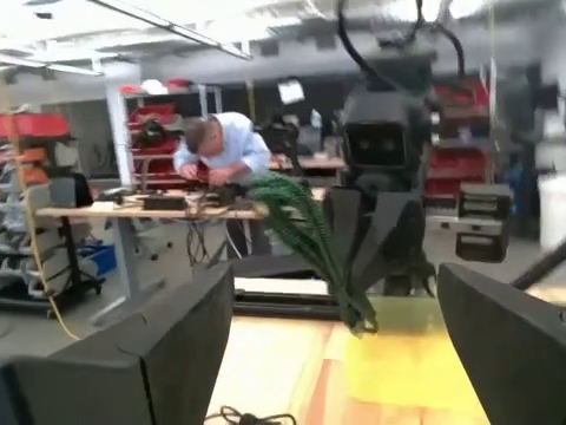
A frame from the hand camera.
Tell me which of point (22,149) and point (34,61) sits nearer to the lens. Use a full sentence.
Of point (22,149) and point (34,61), nearest the camera position is point (22,149).
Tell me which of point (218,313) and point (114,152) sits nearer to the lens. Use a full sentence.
Of point (218,313) and point (114,152), nearest the camera position is point (218,313).
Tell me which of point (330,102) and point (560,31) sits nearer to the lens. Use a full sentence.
Of point (330,102) and point (560,31), nearest the camera position is point (560,31).
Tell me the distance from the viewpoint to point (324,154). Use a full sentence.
Seen from the camera, point (324,154) lies at a depth of 15.7 feet.
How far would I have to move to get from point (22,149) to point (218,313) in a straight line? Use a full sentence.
Measured point to point, point (22,149) and point (218,313) are 10.0 feet apart.
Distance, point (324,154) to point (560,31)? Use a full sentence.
The distance separating point (324,154) and point (560,31) is roughly 9.0 feet.
